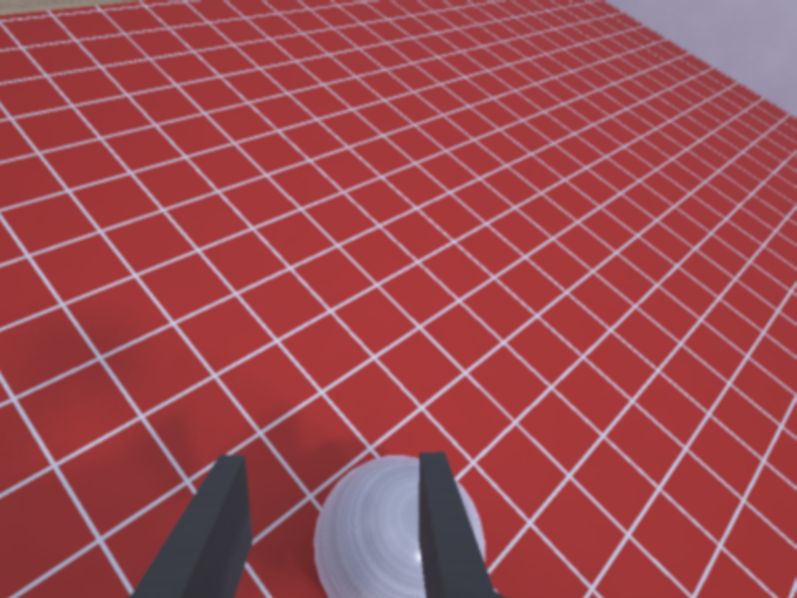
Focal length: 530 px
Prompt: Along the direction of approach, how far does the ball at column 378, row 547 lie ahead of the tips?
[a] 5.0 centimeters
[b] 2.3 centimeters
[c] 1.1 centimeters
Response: b

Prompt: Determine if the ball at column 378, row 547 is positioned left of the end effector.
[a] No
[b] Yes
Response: a

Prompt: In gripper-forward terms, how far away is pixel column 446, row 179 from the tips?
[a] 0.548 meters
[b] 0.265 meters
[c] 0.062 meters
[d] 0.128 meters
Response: b

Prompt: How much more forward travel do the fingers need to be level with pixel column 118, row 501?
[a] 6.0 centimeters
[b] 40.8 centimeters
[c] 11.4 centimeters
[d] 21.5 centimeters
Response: a

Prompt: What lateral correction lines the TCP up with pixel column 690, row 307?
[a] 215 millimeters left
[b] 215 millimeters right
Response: b

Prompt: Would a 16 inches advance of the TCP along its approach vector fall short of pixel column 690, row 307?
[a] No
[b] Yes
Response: a

